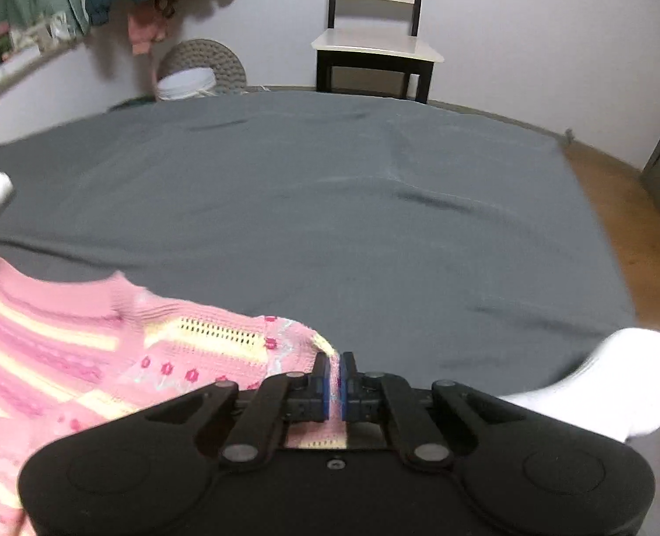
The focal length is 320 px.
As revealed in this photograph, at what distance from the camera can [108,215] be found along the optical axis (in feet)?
0.845

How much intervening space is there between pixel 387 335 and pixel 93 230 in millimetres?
274

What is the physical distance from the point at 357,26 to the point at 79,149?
126.9cm

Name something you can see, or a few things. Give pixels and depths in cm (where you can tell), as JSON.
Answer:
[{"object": "white sock", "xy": [594, 386]}, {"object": "round basket", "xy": [203, 68], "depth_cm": 117.7}, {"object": "dark grey bed sheet", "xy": [330, 189], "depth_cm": 28.0}, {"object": "sweater", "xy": [111, 355], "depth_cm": 17.7}, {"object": "chair", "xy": [374, 44], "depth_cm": 92.0}]

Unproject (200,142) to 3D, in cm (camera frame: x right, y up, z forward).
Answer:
(-14.5, 14.2, 32.7)

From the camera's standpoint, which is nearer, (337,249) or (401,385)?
(401,385)

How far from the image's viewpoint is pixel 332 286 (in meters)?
0.222

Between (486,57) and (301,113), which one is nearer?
(301,113)

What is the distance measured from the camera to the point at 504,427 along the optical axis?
0.191ft

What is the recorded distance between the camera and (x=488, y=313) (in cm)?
21.4

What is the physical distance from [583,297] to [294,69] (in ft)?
5.122

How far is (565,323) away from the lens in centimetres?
20.9

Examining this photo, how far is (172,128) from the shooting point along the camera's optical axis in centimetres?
35.2

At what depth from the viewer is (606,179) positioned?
1.369m

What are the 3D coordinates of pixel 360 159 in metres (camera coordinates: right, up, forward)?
(0.030, 0.108, 0.311)

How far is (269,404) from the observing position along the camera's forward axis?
0.077 m

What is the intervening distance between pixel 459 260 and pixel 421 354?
0.283 ft

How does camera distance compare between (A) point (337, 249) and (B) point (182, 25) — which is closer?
(A) point (337, 249)
